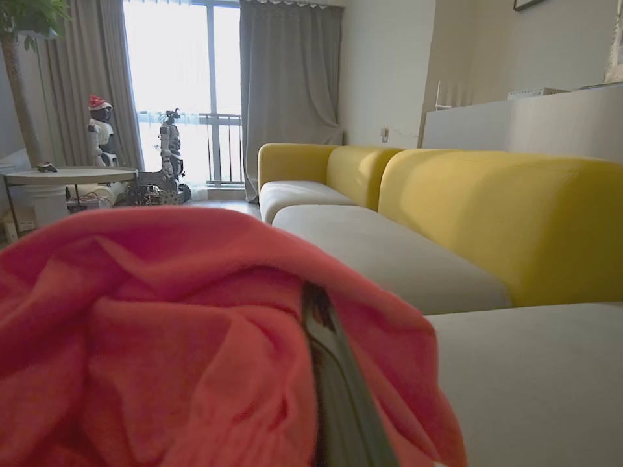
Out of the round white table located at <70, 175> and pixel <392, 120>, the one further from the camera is pixel <392, 120>.
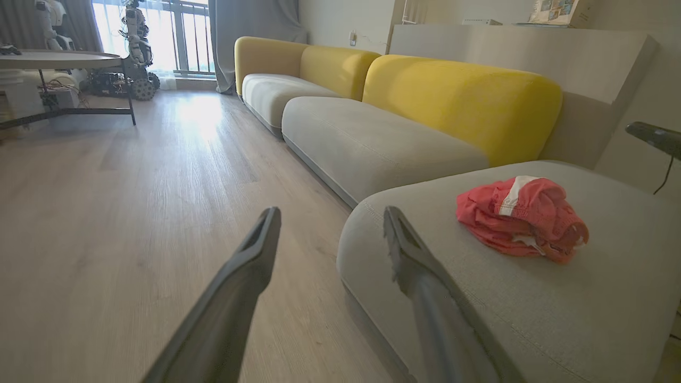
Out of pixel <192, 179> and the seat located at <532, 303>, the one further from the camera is pixel <192, 179>.
